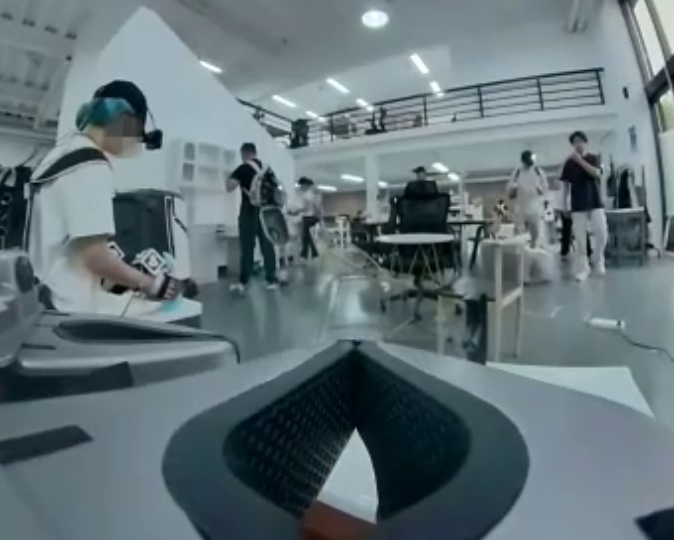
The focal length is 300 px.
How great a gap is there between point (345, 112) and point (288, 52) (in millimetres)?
2264

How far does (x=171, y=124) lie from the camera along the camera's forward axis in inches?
133.13

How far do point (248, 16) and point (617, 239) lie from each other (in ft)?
26.387

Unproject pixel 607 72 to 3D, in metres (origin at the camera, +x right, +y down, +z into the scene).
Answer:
(4.859, -3.241, 3.353)

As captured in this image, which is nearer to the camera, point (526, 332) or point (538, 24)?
point (526, 332)

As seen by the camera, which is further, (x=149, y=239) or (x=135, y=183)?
(x=135, y=183)

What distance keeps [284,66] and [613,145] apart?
25.286 ft

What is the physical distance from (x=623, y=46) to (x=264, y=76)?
8260 mm

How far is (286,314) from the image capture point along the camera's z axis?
2597 mm

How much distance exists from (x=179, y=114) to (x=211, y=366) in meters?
4.403

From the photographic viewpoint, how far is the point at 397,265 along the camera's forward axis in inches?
81.85

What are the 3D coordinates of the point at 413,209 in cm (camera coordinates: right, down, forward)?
(69.1, -53.3, 263.1)

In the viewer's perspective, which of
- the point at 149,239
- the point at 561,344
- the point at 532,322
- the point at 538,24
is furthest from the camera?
the point at 538,24

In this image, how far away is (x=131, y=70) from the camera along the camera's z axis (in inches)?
105.97

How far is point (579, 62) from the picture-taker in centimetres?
375.2

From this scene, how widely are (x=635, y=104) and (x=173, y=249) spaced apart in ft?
21.476

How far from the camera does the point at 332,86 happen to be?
6.688 m

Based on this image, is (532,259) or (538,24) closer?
(532,259)

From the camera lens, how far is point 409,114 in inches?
231.45

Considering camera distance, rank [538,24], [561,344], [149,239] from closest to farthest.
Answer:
[561,344] → [149,239] → [538,24]

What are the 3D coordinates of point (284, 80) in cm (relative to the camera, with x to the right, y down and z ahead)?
(-149.7, -489.7, 686.5)

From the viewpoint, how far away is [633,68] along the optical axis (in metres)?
2.720

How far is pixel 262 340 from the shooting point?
2.059m
